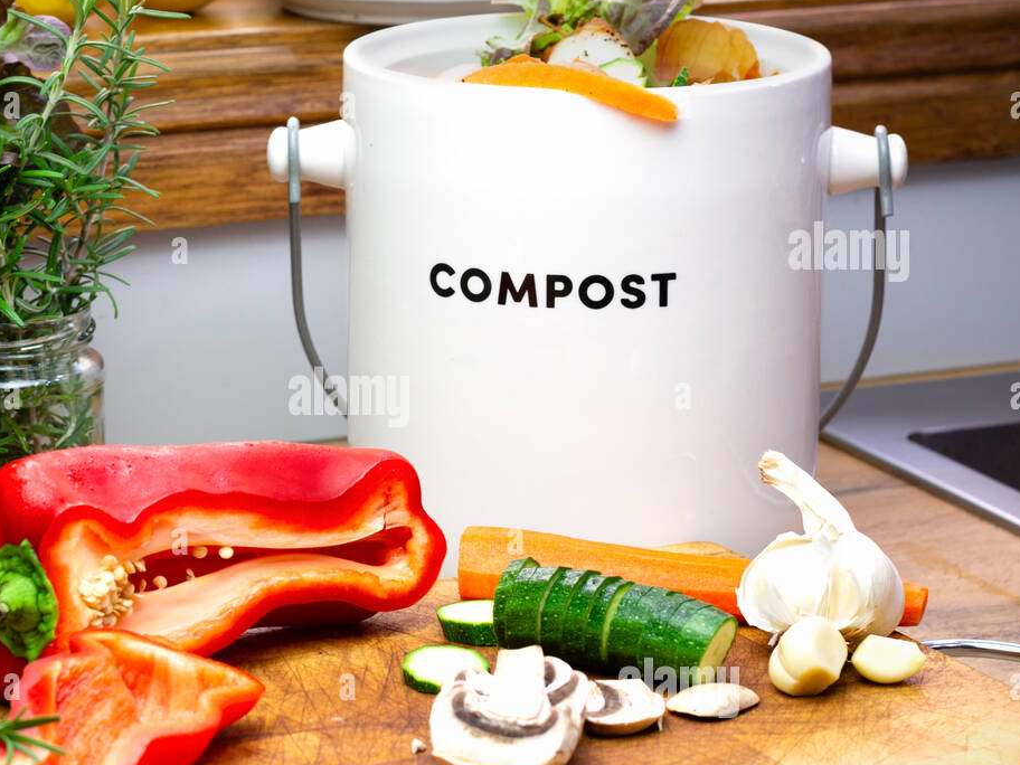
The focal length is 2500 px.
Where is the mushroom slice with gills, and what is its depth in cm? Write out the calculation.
Pixel: (504, 724)
Edge pixels: (431, 740), (583, 704)
Apparent size = √((583 − 431)² + (740 − 704)²) = 156 px
True size ≈ 4.0 cm
Depth = focal length × true size ÷ apparent size = 2500 × 4.0 ÷ 156 = 64.1 cm
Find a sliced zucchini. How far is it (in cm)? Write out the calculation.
Pixel: (610, 622)
Edge pixels: (496, 598), (732, 645)
Apparent size = √((732 − 496)² + (645 − 598)²) = 241 px
True size ≈ 6.6 cm
Depth = focal length × true size ÷ apparent size = 2500 × 6.6 ÷ 241 = 68.5 cm
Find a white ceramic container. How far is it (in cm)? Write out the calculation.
Pixel: (601, 277)
Edge pixels: (282, 129), (814, 422)
Apparent size = √((814 − 282)² + (422 − 129)²) = 607 px
True size ≈ 18.1 cm
Depth = focal length × true size ÷ apparent size = 2500 × 18.1 ÷ 607 = 74.5 cm
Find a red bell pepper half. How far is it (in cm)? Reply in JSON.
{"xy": [185, 547], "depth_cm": 70.6}
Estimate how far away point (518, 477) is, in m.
0.756
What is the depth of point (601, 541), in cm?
75.6
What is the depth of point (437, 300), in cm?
75.0
